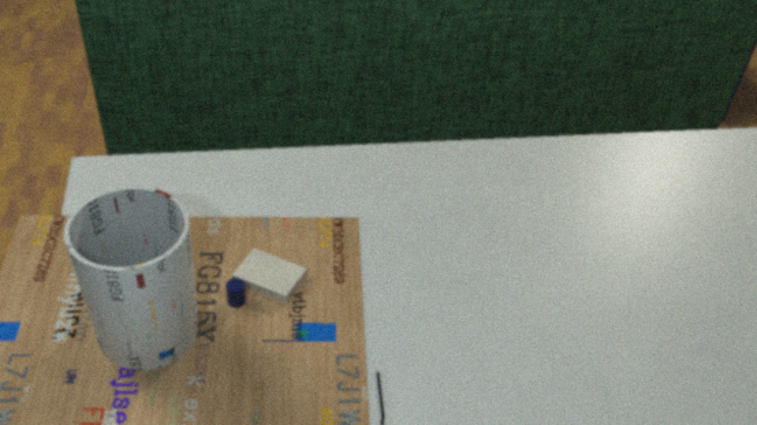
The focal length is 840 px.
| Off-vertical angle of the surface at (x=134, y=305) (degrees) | 2 |
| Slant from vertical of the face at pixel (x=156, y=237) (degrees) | 2 |
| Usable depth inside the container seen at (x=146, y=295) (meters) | 0.153 |
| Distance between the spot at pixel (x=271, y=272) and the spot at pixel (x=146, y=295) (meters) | 0.197 |
